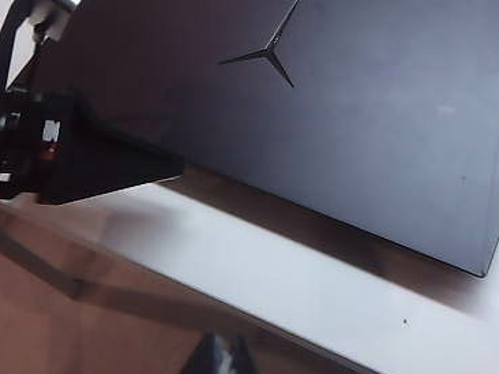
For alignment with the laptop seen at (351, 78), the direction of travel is right.
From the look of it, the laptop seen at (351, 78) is 40.6 centimetres from the camera.
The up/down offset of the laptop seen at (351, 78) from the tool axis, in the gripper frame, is 12.0 centimetres down.
